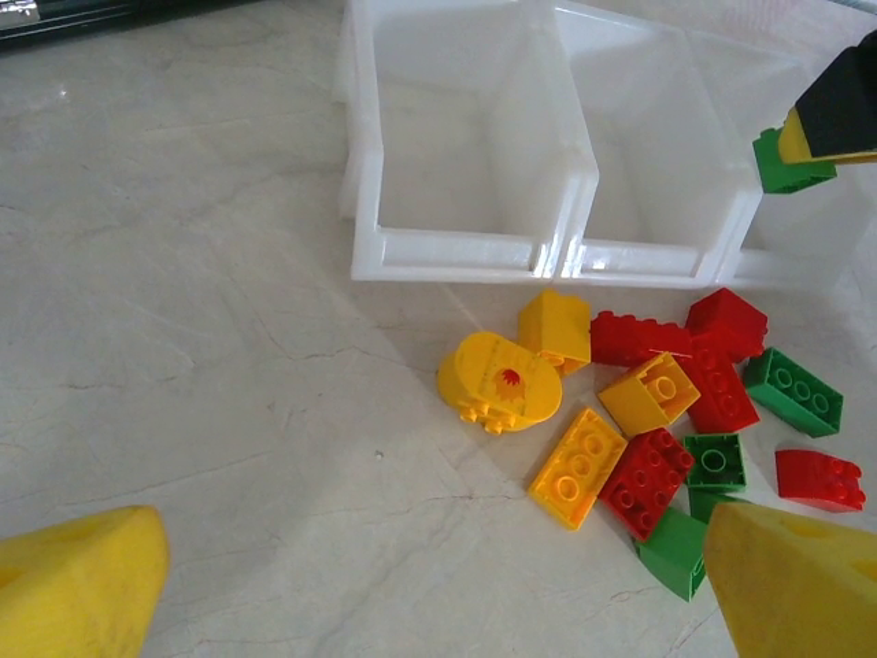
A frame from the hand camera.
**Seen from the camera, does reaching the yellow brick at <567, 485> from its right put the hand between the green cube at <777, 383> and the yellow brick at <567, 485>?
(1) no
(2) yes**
2

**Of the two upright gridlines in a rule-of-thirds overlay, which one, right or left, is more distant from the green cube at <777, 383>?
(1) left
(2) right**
1

